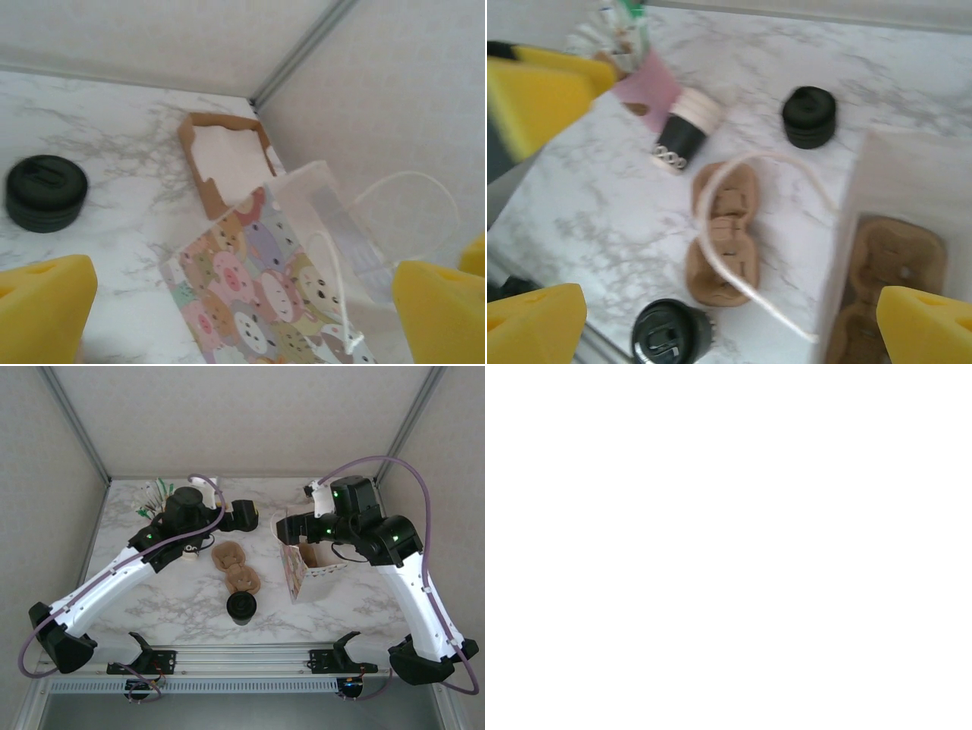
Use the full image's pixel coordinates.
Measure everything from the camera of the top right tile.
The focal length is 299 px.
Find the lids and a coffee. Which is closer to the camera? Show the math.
Lids: pixel (809, 115), depth ≈ 45.4 cm
Coffee: pixel (671, 332), depth ≈ 33.6 cm
Compare the depths: 33.6 < 45.4
Closer: coffee
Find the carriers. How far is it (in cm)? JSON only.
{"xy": [726, 228], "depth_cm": 43.8}
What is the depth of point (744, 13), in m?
0.678
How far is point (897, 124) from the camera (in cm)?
47.2
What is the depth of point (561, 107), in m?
0.119
